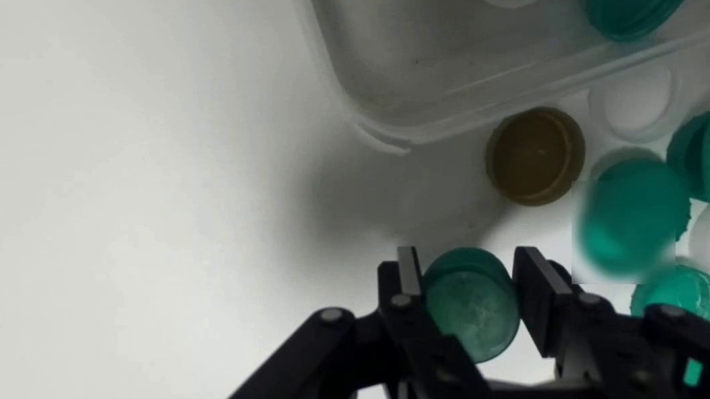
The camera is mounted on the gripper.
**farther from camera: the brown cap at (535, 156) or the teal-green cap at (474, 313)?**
brown cap

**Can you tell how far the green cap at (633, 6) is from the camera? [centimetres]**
17.5

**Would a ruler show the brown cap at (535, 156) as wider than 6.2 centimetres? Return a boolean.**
False

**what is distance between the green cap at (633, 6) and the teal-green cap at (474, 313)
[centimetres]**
13.1

